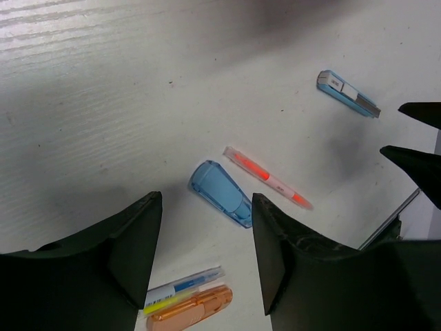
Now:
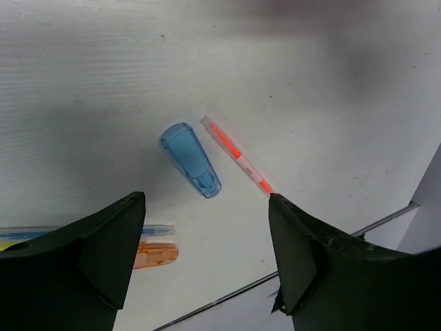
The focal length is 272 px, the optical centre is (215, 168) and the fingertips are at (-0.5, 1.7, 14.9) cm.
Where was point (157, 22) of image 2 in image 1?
[163, 71]
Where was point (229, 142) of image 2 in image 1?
[255, 166]
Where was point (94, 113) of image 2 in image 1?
[123, 177]
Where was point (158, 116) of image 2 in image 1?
[183, 161]
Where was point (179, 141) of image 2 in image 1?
[210, 181]
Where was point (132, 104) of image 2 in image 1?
[156, 157]
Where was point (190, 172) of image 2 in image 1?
[227, 208]
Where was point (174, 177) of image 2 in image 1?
[212, 217]
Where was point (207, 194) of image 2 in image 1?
[246, 224]
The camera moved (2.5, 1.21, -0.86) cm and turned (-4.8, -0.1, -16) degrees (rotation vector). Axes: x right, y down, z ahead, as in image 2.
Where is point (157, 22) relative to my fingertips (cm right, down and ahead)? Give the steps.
Match in image 1: (163, 71)
Lens distortion: small
Corrected for the turn = (163, 71) rotated by (4.8, 0.1, 16) degrees = (195, 34)
Disparity in x = 195 − 157 = 38 px
Pixels from centre = 195 − 215 = -20 px
Depth = (focal length × move right − pixels from centre × move ahead) / disparity = (272 × 2.5 − (-20) × (-0.86)) / 38 = (680 − 17.2) / 38 = 662.8 / 38 = 17.4 cm
Right of the camera = (x − centre x) × depth / focal length = (157 − 215) × 17.4 / 272 = -3.7 cm
Down from the camera = (y − centre y) × depth / focal length = (22 − 168) × 17.4 / 272 = -9.3 cm
From the fingertips = (right, down, depth) − fingertips = (-3.7, -9.3, 17.4) − (-0.5, 1.7, 14.9) = (-3.2, -11.0, 2.5) cm
Between the fingers? no
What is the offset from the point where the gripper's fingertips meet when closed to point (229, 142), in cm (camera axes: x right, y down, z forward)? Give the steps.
Match in image 1: (255, 166)
Lens distortion: small
Corrected for the turn = (255, 166) rotated by (4.8, 0.1, 16) degrees = (258, 155)
Disparity in x = 258 − 229 = 29 px
Pixels from centre = 258 − 215 = 43 px
Depth = (focal length × move right − pixels from centre × move ahead) / disparity = (272 × 2.5 − 43 × (-0.86)) / 29 = (680 − (-36.98)) / 29 = 716.98 / 29 = 24.7 cm
Right of the camera = (x − centre x) × depth / focal length = (229 − 215) × 24.7 / 272 = 1.3 cm
Down from the camera = (y − centre y) × depth / focal length = (142 − 168) × 24.7 / 272 = -2.4 cm
From the fingertips = (right, down, depth) − fingertips = (1.3, -2.4, 24.7) − (-0.5, 1.7, 14.9) = (1.8, -4.1, 9.8) cm
Between the fingers? no
